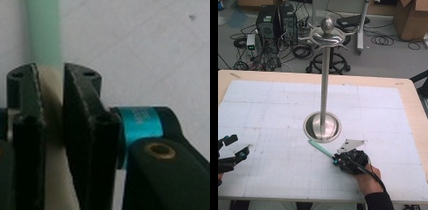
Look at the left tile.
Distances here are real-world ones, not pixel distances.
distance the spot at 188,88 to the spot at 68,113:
53 mm
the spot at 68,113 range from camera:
91 mm
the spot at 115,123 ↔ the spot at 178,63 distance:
63 mm
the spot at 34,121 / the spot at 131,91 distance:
57 mm
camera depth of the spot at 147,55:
130 mm
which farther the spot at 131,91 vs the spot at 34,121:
the spot at 131,91
